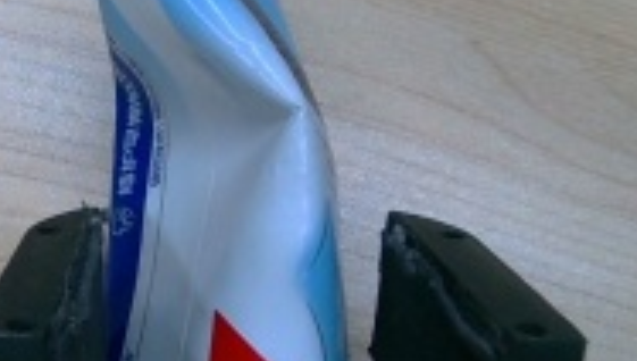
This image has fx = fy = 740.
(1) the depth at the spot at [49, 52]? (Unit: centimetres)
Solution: About 13.1 cm from the camera.
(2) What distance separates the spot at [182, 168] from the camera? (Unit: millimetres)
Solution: 87 mm, roughly.
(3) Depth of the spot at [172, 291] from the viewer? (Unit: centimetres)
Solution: Roughly 8.3 cm from the viewpoint.
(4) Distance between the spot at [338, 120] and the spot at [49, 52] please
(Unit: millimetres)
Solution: Around 54 mm, point to point.
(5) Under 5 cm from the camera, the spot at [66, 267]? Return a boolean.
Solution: false
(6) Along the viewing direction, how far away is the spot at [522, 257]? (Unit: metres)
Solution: Estimated at 0.136 m.
